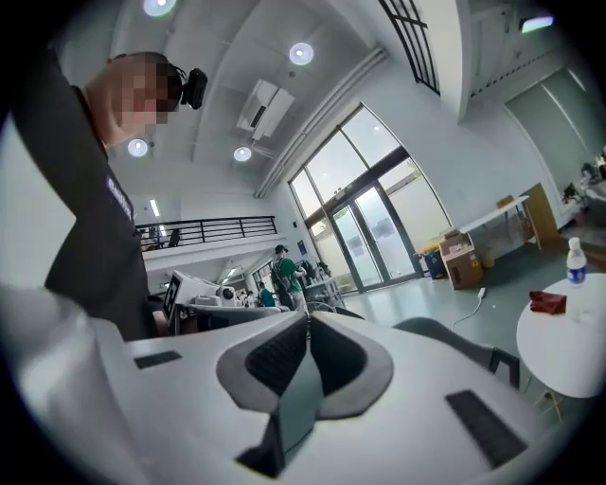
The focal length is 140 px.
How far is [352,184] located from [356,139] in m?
1.229

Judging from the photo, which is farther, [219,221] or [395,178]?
[219,221]

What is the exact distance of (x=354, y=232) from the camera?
3644 mm

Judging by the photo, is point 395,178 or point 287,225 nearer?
point 395,178

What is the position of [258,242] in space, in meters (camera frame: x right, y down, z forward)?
(-1.541, 0.014, 4.347)

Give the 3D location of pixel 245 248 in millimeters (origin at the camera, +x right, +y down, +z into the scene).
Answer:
(-1828, 211, 4057)

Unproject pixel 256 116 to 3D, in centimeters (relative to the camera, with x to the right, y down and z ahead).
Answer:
(-115.5, -284.2, 251.9)

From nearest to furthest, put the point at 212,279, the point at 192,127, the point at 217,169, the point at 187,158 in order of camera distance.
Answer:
1. the point at 192,127
2. the point at 187,158
3. the point at 217,169
4. the point at 212,279

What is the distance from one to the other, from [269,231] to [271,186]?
1675mm

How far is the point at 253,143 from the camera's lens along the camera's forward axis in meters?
3.582

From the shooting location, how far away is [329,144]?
374.4cm

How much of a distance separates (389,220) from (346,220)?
1.128m

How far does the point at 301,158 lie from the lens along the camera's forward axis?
4.124m

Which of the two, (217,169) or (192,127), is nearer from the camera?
(192,127)

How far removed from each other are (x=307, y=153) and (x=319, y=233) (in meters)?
2.522

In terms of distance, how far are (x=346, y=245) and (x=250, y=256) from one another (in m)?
3.274

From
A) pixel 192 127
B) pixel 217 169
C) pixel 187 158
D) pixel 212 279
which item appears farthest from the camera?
pixel 212 279

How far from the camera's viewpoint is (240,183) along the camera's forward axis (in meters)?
4.881

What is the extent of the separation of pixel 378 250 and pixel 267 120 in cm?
430.1

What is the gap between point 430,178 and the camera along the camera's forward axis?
2.066 m

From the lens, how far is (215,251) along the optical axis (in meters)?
3.489

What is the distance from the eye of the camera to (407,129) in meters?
2.101

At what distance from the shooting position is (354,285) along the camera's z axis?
3.790 m
